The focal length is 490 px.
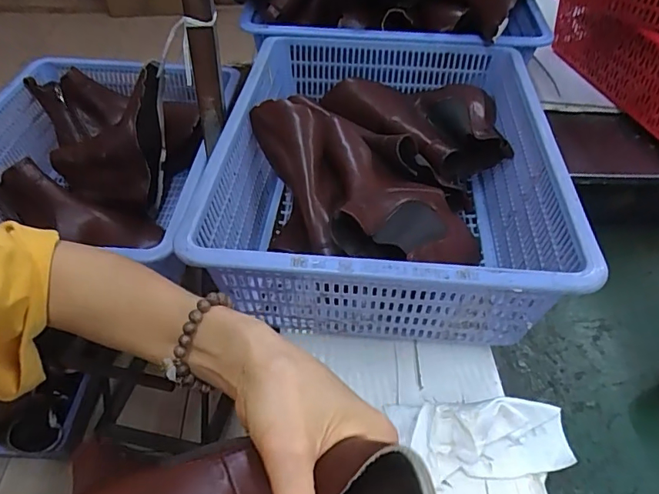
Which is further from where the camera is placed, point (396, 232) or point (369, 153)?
point (369, 153)

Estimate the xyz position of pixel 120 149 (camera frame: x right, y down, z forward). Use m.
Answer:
(-0.293, -0.137, 0.683)

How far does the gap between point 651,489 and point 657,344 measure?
19.5 centimetres

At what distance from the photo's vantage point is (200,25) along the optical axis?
54.2cm

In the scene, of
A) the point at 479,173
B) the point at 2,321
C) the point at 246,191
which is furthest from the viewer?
the point at 479,173

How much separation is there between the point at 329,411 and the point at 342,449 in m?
0.020

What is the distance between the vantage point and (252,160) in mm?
625

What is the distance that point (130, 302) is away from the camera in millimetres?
340

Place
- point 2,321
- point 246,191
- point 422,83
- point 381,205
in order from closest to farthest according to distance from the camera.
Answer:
1. point 2,321
2. point 381,205
3. point 246,191
4. point 422,83

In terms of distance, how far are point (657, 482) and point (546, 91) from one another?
645 mm

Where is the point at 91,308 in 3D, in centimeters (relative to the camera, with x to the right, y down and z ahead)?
(-17.2, 4.5, 35.2)

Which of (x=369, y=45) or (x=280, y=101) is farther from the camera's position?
(x=369, y=45)

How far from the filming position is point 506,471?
1.457 ft

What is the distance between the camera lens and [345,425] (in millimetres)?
250

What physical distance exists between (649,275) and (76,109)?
3.028 ft

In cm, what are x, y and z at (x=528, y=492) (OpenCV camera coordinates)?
(17.6, 21.7, 43.4)

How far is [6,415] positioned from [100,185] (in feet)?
1.984

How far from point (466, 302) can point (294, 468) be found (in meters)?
0.272

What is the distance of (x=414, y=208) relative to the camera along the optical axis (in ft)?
1.775

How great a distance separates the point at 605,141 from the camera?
2.875 feet

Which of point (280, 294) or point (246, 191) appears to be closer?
point (280, 294)

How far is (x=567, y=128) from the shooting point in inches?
35.17

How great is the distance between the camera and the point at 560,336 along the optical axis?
1.981 feet
